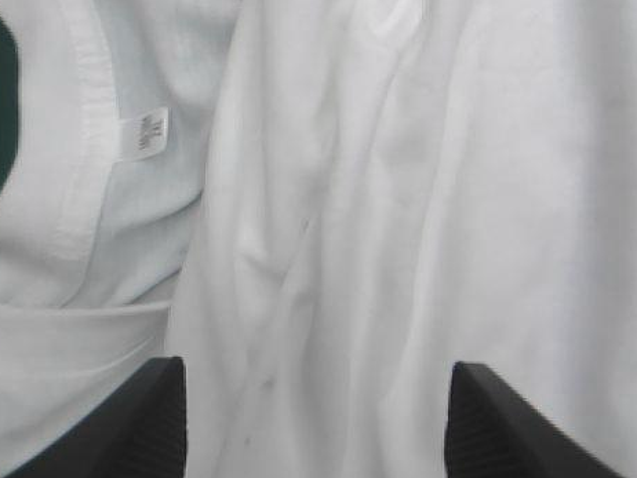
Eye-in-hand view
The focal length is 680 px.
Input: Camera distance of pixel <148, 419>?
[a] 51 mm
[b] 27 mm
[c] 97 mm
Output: c
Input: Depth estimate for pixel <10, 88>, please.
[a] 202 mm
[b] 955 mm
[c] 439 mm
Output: a
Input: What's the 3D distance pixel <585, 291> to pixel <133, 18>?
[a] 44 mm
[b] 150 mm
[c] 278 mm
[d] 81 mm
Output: b
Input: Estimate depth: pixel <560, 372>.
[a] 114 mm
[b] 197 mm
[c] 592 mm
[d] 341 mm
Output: b
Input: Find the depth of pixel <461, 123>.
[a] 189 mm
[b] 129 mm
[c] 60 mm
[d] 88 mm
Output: a
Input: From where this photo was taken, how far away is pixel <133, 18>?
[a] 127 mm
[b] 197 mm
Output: b
